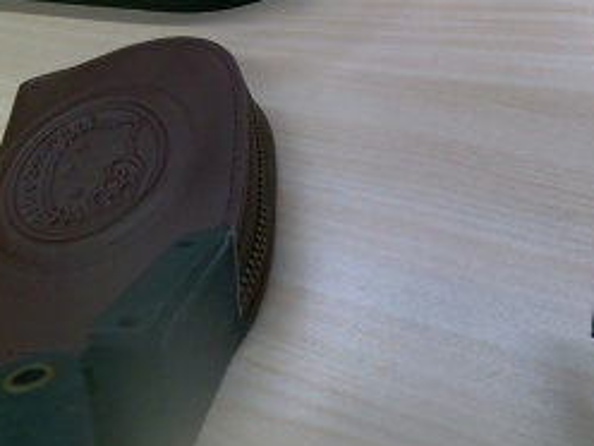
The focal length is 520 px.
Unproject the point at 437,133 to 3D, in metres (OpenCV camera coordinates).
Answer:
(0.044, -0.028, 0.159)

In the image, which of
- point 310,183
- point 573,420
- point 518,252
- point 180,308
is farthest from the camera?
point 310,183

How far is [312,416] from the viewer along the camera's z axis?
0.132m

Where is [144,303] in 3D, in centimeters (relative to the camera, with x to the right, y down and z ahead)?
(-2.1, 1.1, 7.6)

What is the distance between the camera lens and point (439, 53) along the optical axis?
0.569ft

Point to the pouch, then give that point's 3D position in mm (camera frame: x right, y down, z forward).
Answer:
(116,190), at (-48, -9, 149)

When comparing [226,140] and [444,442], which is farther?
[226,140]

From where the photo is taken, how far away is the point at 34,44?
24.3cm

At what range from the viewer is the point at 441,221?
0.477ft

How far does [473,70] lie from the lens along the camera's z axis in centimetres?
16.6

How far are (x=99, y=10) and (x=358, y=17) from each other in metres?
0.120

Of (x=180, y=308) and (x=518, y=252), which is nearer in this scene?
(x=180, y=308)

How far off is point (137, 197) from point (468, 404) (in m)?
0.101

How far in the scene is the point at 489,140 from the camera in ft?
0.501

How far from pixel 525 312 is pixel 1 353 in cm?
13.0

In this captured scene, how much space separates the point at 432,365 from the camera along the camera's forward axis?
5.06 inches

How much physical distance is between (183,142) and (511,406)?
111mm

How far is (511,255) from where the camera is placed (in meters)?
0.135
